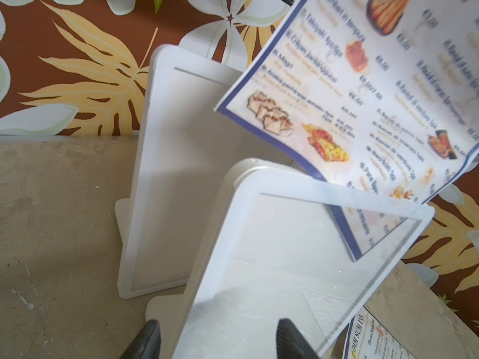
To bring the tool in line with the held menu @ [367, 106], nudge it right.
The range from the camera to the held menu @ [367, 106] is 13.5 cm.
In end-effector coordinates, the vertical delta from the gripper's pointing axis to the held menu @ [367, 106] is 7.4 cm up.
